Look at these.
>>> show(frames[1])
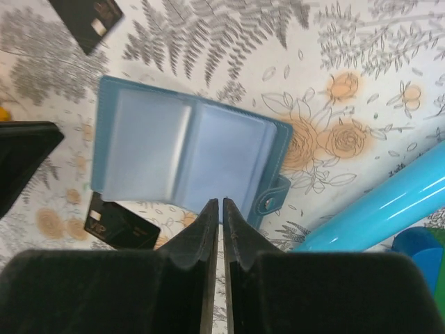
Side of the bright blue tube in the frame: right.
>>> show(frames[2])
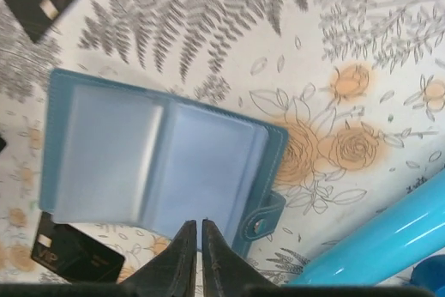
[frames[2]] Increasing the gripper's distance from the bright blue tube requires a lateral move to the left.
